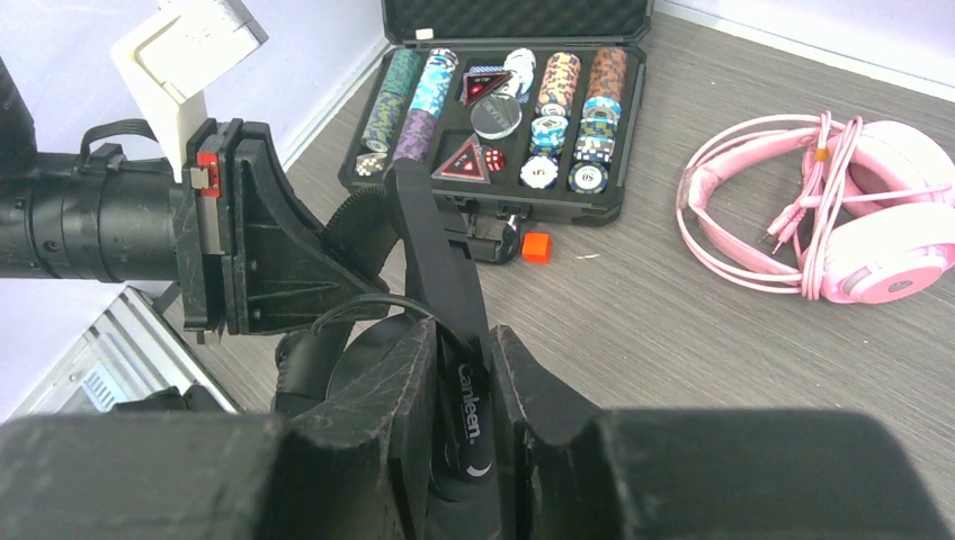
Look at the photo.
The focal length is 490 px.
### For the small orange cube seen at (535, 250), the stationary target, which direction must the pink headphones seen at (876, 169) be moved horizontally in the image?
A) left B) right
A

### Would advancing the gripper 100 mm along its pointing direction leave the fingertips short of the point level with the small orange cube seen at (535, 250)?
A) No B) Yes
B

